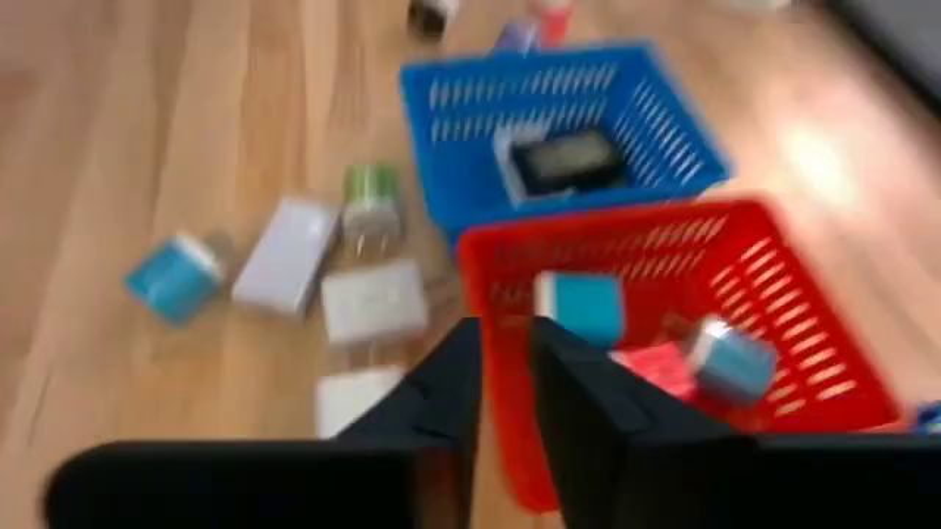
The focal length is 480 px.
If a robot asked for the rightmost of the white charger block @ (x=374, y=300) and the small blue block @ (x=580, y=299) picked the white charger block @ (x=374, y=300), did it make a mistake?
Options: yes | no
yes
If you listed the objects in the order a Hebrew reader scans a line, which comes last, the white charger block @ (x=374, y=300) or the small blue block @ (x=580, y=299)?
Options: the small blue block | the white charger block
the white charger block
